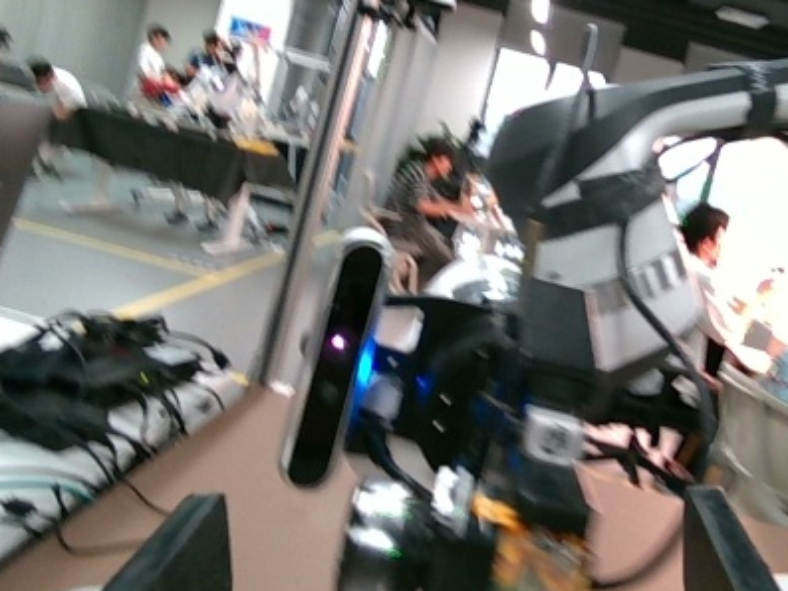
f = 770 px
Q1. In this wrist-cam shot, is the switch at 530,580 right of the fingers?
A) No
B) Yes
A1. B

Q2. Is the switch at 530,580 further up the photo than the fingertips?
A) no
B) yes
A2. A

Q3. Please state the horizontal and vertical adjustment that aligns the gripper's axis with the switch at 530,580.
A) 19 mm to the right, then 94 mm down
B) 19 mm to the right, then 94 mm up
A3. A

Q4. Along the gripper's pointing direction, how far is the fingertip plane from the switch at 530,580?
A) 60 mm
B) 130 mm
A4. B

